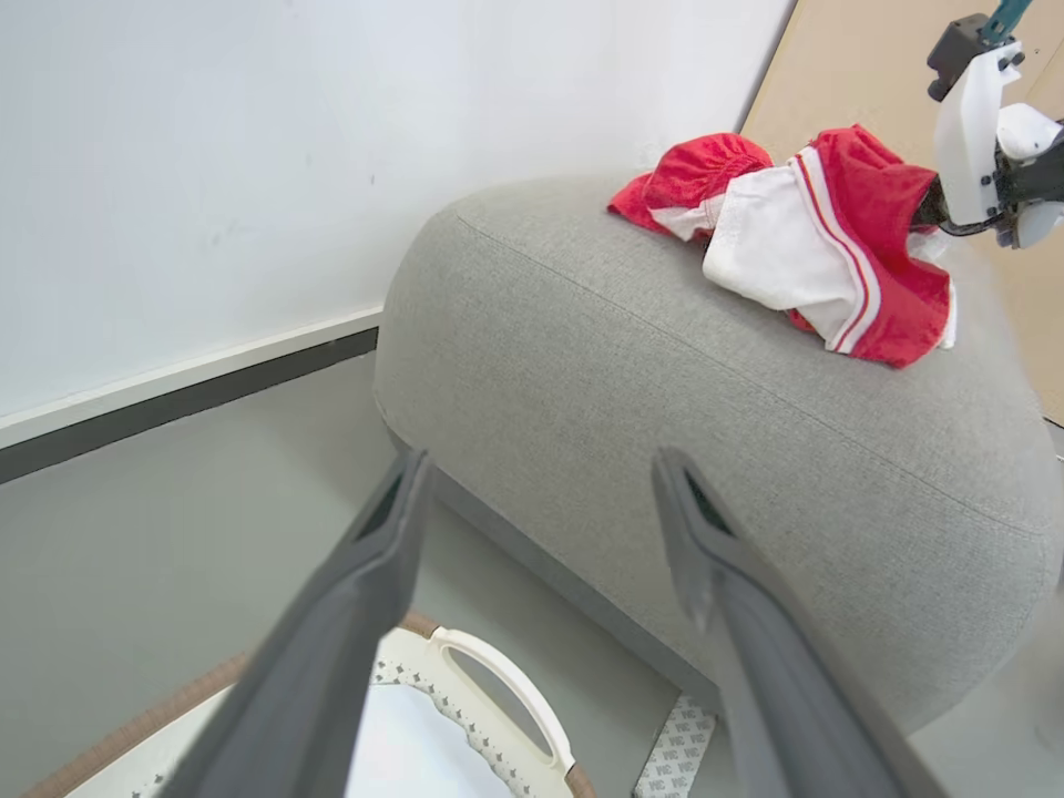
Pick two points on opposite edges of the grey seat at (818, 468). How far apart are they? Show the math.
Actual span ≈ 53.6 cm
Edge pixels: (376, 378), (1062, 519)
Apparent span = √((1062 - 376)² + (519 - 378)²) = 700 px
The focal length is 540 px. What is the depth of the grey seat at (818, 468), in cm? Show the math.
Depth = focal length · actual span / apparent span = 540 · 53.6 / 700 = 41.3 cm
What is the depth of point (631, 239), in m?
0.44
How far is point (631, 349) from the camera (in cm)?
38.4
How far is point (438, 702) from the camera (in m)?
0.36
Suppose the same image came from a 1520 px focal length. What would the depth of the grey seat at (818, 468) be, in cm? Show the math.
Depth = focal length · actual span / apparent span = 1520 · 53.6 / 700 = 116.4 cm
